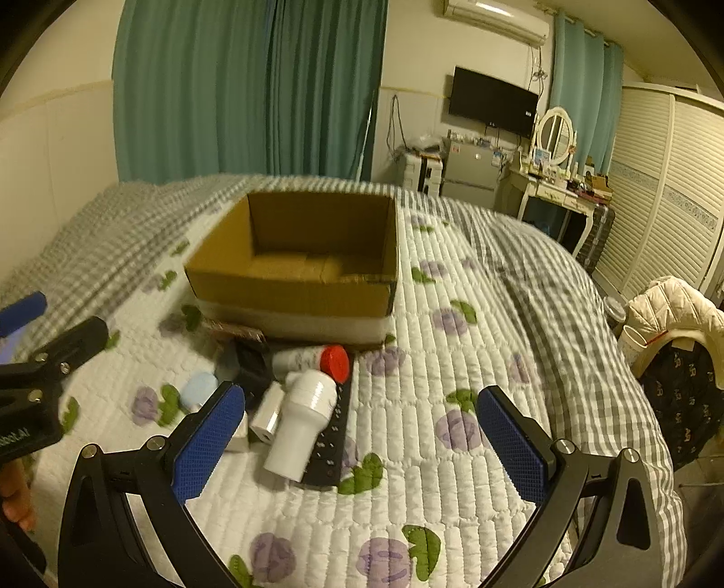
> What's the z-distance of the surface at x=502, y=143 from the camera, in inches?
71.2 in
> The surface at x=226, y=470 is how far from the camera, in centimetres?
19.7 cm
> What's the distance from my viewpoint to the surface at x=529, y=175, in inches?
63.9 in
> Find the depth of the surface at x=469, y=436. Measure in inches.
8.9 in
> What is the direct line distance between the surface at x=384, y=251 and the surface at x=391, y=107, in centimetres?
205.6 cm
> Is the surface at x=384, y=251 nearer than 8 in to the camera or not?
No
